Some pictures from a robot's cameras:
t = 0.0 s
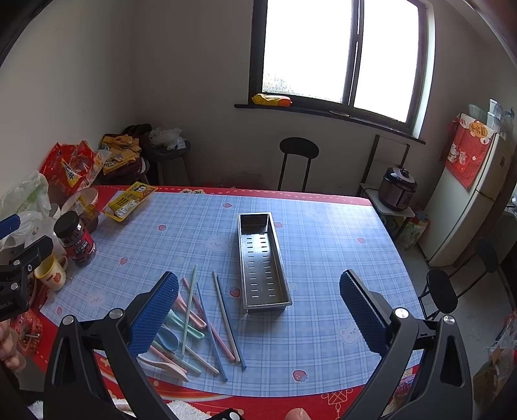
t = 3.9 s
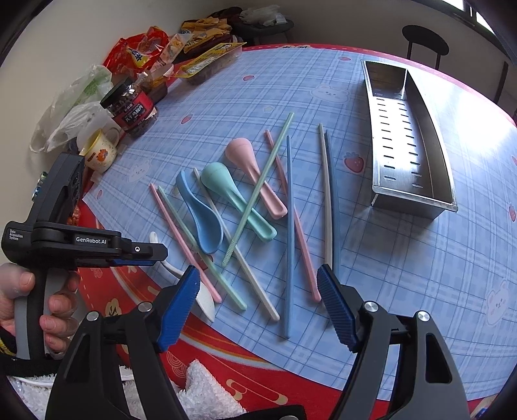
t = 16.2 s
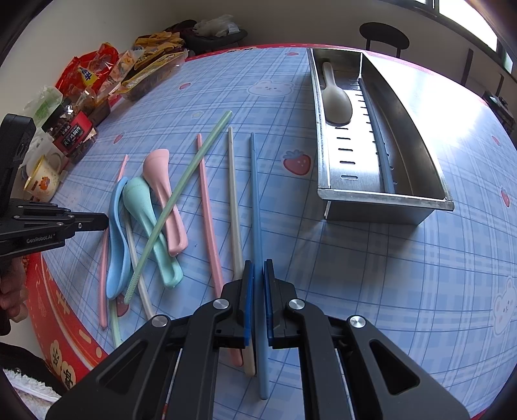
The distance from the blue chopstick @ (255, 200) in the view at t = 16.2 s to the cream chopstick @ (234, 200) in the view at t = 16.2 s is 17 millimetres.
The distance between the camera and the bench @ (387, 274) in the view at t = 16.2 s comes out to 111 millimetres.
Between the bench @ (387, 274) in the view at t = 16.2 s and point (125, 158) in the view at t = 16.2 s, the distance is 329 millimetres.
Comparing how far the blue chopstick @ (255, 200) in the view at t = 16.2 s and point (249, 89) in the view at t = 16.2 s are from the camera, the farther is point (249, 89) in the view at t = 16.2 s.
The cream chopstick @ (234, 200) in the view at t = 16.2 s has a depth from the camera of 157 millimetres.
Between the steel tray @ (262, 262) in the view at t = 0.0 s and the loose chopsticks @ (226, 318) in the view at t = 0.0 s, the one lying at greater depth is the steel tray.
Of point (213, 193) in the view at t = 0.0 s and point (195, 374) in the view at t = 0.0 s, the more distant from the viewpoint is point (213, 193) in the view at t = 0.0 s.
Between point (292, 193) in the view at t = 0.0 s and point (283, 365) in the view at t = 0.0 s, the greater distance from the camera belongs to point (292, 193) in the view at t = 0.0 s.
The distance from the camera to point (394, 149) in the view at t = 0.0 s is 1276 millimetres.
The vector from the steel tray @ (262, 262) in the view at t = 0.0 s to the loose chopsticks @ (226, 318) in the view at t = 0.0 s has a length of 173 millimetres.
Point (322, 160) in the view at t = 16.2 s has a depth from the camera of 113 millimetres.
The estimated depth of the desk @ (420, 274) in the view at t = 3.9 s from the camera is 139 millimetres.
